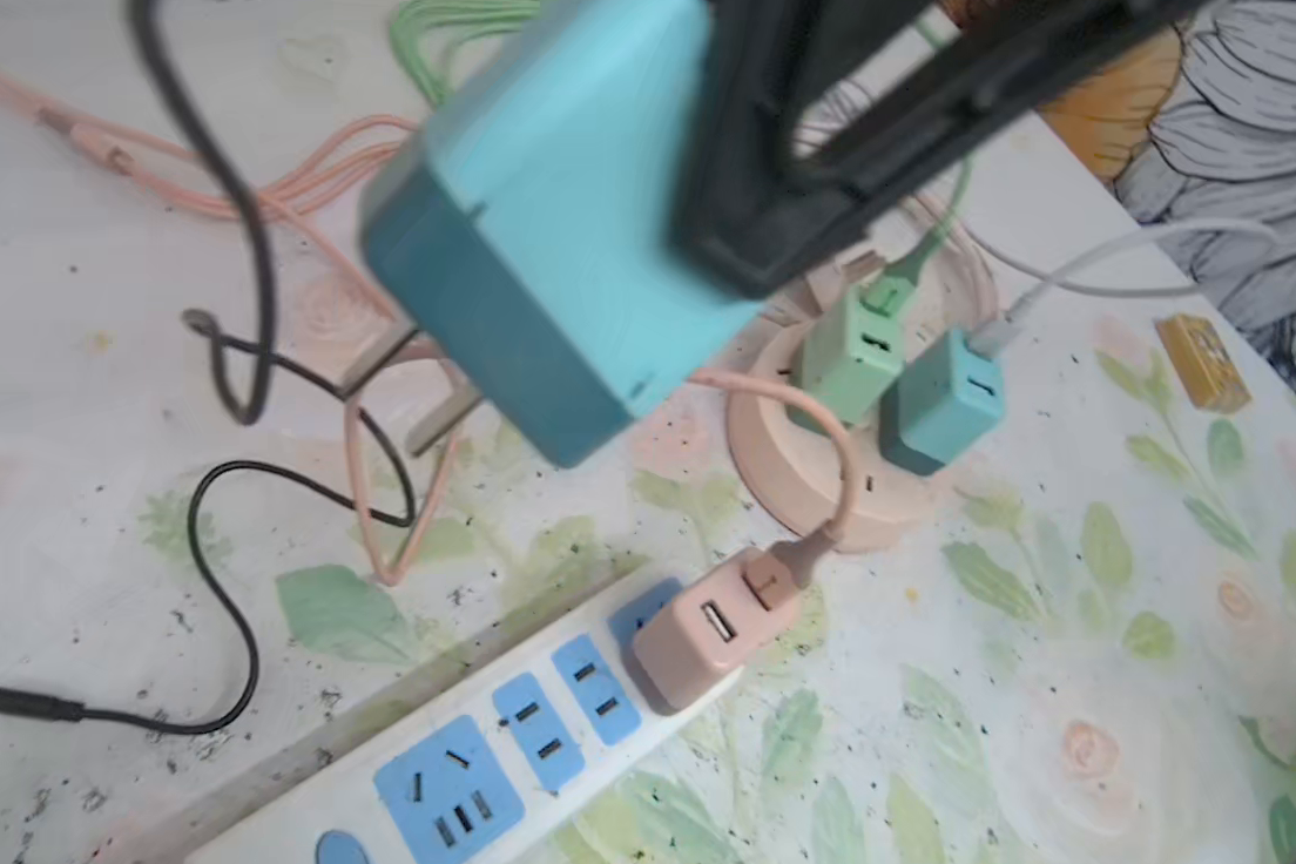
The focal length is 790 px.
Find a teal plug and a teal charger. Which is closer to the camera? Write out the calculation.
Teal plug: at (944, 402), depth ≈ 31.5 cm
Teal charger: at (521, 206), depth ≈ 8.8 cm
Compare the depths: 8.8 < 31.5
Closer: teal charger
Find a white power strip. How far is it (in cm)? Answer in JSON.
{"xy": [373, 846], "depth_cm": 22.2}
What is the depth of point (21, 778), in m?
0.230
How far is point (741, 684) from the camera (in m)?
0.310
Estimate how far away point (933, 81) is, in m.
0.085
